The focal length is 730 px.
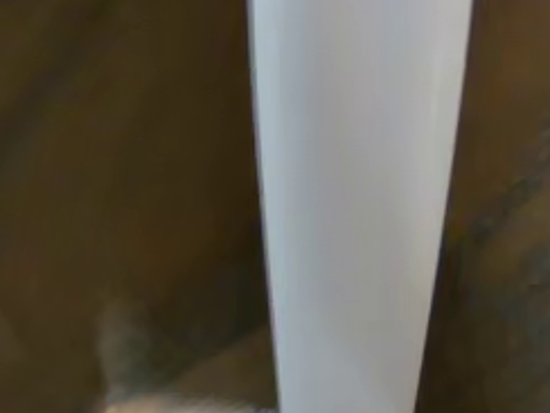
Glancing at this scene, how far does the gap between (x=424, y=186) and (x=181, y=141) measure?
0.029 m

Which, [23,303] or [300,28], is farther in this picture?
[23,303]

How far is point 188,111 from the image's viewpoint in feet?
0.283

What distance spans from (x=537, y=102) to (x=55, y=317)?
0.065 meters

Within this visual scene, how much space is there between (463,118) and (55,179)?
0.049 meters

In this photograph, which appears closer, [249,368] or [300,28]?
[300,28]

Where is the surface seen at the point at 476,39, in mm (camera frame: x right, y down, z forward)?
(22, -18, 80)

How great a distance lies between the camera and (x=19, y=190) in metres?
0.092

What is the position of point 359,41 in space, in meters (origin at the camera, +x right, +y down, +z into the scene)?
(0.008, -0.016, 0.073)

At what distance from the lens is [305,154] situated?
0.077 metres

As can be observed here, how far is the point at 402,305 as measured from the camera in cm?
8.3

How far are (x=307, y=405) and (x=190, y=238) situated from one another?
2.5cm

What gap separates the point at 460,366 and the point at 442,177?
2.5 cm

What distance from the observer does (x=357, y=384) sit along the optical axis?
0.085m

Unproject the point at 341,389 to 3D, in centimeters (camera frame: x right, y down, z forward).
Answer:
(0.8, 2.2, 8.6)

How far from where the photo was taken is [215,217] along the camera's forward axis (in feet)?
0.293

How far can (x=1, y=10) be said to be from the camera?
8.6cm

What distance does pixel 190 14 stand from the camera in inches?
3.27

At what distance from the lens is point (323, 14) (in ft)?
0.237
